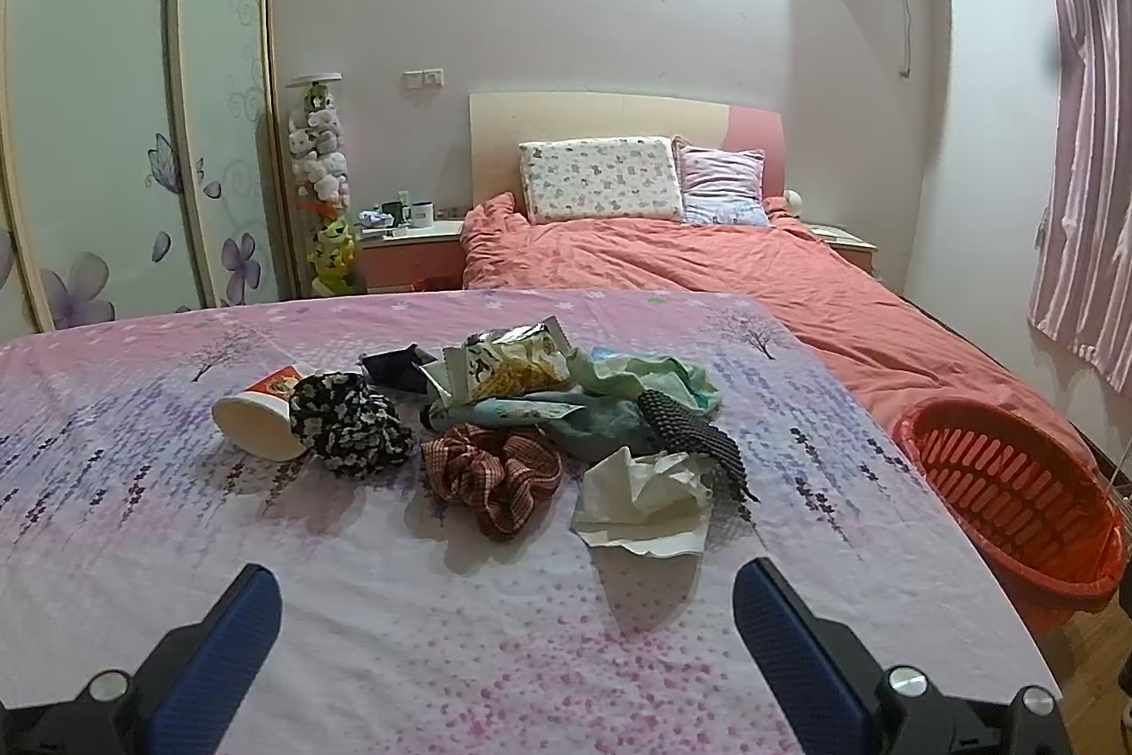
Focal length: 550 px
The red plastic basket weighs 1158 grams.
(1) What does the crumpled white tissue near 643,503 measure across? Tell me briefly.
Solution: About 77 mm, judging by the image.
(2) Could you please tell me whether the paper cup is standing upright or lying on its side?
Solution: The paper cup is lying on its side.
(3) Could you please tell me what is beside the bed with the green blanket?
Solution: The blanket is coral-red, not green; nightstands are beside it.
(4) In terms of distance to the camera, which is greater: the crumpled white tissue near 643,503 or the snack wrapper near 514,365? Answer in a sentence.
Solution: My answer is the snack wrapper.
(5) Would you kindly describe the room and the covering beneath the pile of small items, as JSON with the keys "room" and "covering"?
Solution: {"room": "bedroom", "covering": "pink and purple patterned cloth"}
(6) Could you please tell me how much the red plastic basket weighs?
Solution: 1158 grams
